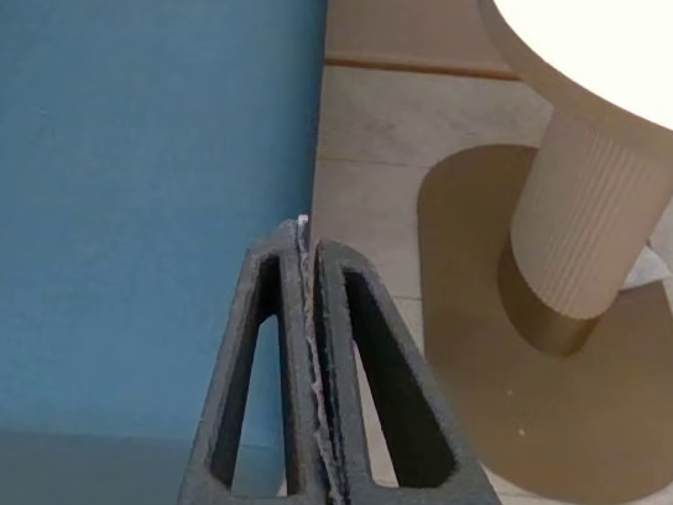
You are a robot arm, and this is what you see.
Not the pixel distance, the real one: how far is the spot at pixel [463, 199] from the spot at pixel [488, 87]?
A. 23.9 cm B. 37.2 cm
B
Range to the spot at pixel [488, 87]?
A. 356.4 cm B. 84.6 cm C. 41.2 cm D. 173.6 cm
D
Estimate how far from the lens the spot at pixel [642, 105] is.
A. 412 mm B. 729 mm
A
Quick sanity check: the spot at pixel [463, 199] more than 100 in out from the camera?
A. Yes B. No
B
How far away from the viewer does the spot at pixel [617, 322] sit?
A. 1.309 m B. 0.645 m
A
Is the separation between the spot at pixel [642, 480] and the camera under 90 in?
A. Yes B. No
A
